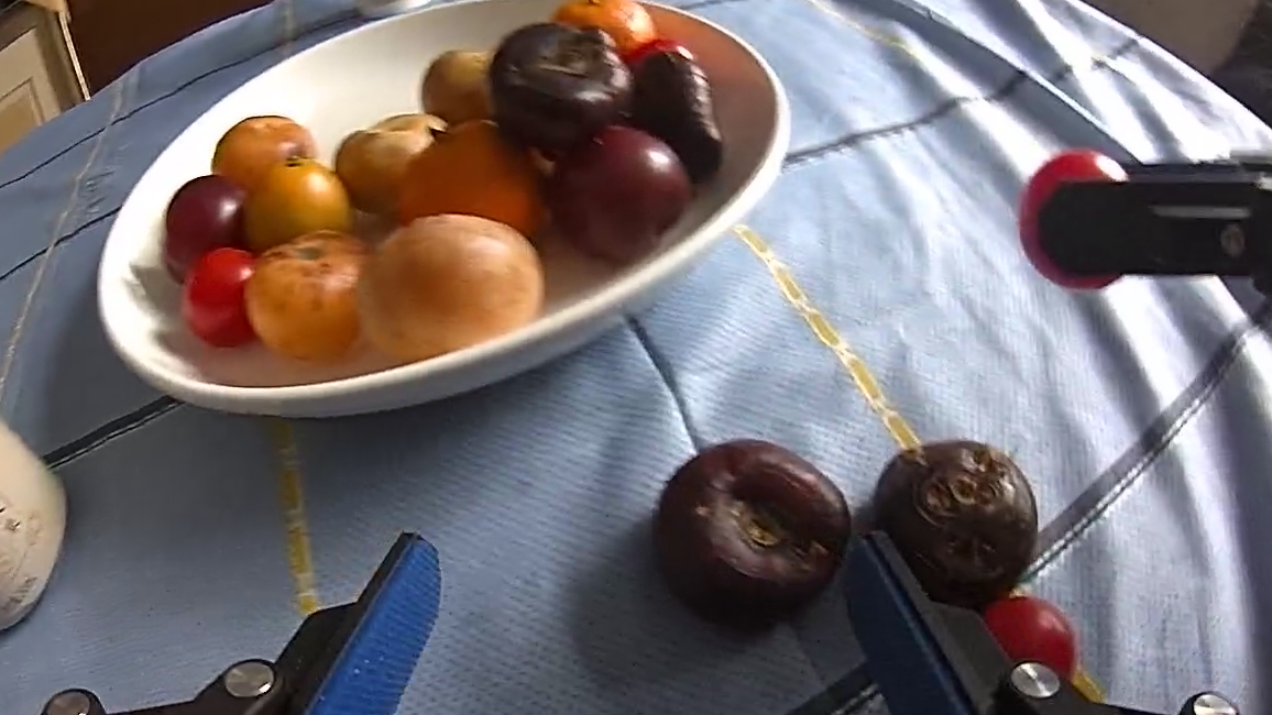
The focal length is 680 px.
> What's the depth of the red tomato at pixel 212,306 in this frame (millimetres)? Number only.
172
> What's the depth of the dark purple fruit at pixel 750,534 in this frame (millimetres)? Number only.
135
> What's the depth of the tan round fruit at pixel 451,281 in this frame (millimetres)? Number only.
146
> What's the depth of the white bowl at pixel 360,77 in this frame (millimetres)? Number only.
290
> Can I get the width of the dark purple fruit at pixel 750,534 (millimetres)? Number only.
40
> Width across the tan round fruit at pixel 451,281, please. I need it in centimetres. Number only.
3.1
